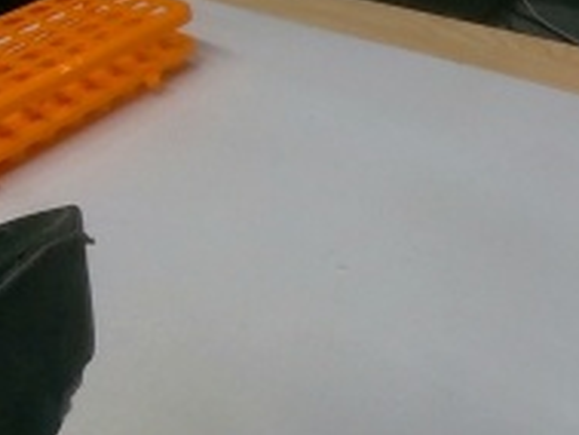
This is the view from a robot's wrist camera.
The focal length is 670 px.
If you measured from the camera, would the spot at pixel (75, 320) or the spot at pixel (503, 243) be closer? Tell me briefly. The spot at pixel (75, 320), it seems.
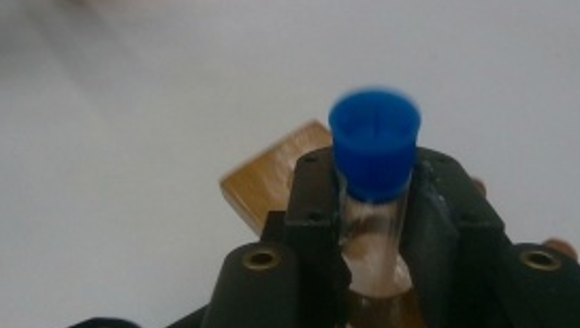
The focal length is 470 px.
If you measured from the camera, would the spot at pixel (427, 258) or the spot at pixel (214, 133) be closer? Tell me briefly. The spot at pixel (427, 258), it seems.
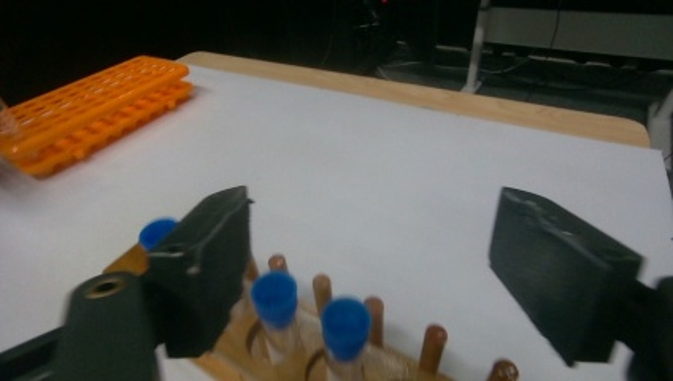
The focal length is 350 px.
If you measured from the camera, would the spot at pixel (37, 43) or the spot at pixel (296, 134) be closer? Tell me briefly. The spot at pixel (296, 134), it seems.
